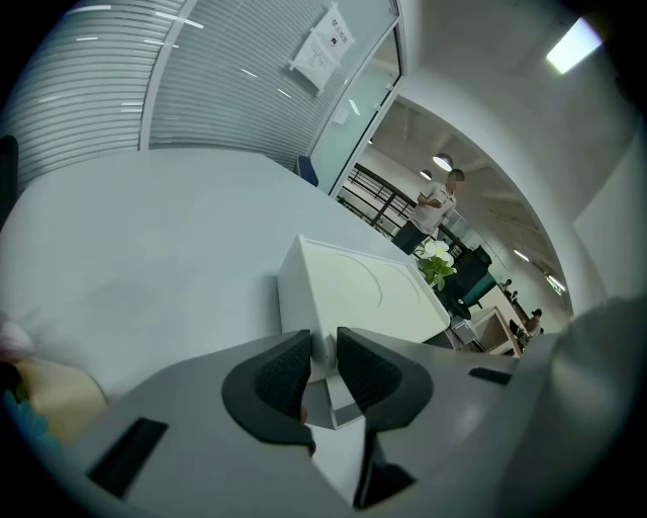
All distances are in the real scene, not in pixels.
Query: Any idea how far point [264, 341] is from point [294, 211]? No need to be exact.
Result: I get 36 cm.
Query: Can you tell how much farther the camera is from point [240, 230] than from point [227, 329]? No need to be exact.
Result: The gap is 11 cm.
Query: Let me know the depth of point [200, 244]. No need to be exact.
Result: 19 cm.
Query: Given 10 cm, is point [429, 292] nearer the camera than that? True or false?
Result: False
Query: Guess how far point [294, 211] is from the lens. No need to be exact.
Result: The camera is 40 cm from point [294, 211].
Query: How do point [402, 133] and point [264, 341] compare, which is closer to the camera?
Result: I'd say point [264, 341].
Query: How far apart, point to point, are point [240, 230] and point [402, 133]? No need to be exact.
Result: It's about 407 cm.
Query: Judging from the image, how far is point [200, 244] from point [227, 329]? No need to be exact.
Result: I get 13 cm.
